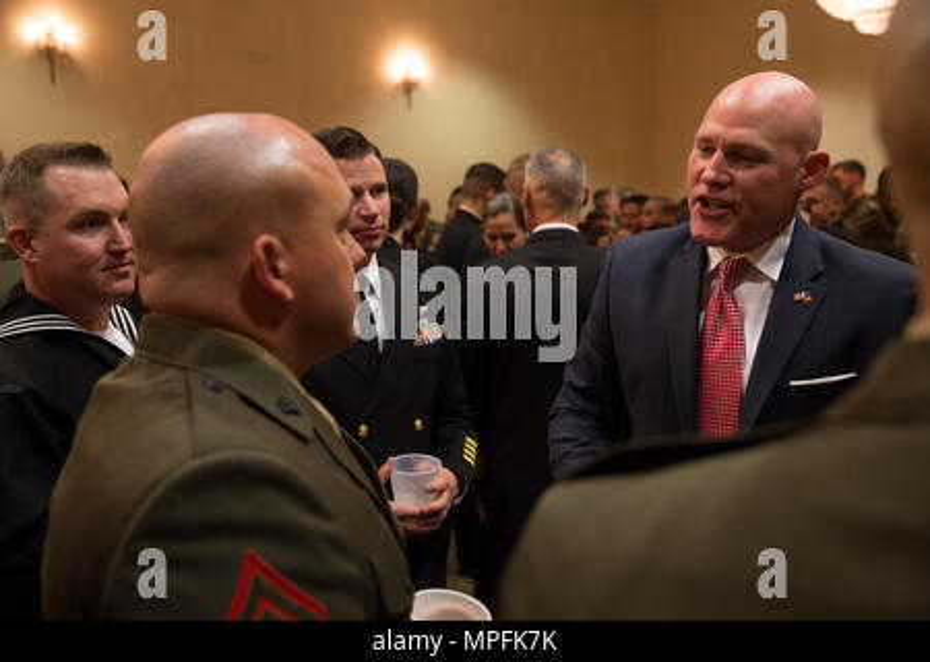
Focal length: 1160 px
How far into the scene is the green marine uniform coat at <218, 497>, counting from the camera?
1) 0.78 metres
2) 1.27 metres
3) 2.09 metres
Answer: 2
